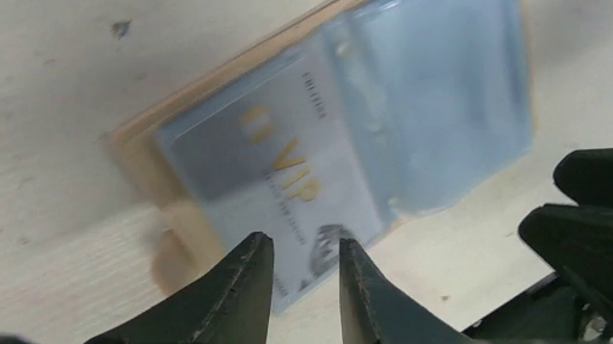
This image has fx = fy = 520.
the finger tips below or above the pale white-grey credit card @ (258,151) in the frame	below
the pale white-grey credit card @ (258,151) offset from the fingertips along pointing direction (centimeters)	4.1
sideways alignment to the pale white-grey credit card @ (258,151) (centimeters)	1.7 left
